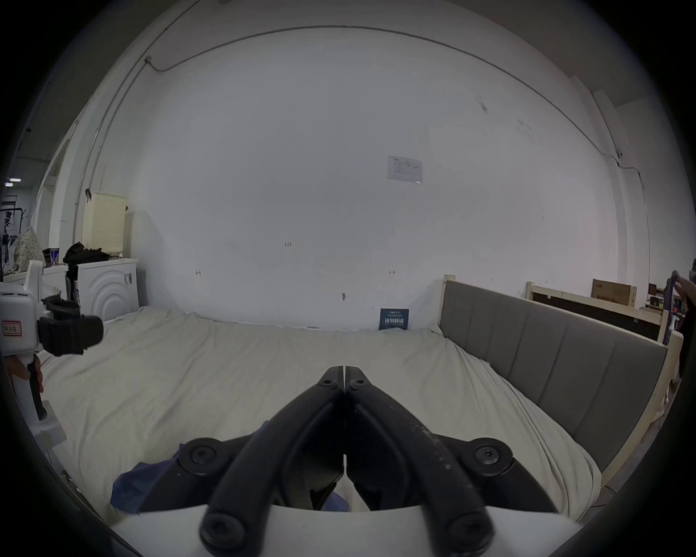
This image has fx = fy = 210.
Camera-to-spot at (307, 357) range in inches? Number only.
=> 30.2
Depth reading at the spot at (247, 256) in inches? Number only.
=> 45.1
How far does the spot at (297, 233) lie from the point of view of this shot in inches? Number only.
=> 45.0
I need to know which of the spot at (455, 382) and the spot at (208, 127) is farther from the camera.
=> spot at (208, 127)
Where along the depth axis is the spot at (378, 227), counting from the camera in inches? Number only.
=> 45.6
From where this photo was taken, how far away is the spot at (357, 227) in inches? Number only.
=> 45.4
